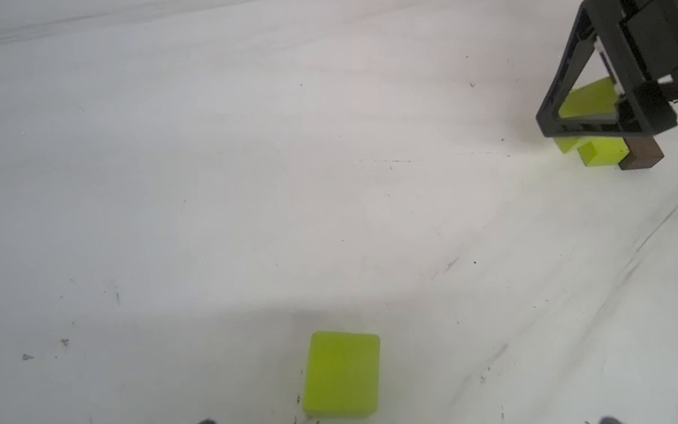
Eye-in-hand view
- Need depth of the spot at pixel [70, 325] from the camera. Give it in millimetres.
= 197
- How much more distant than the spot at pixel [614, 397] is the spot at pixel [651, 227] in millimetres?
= 53
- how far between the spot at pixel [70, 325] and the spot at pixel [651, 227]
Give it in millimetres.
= 345
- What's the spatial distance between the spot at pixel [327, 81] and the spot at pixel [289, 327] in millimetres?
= 164
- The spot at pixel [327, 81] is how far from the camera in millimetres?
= 280
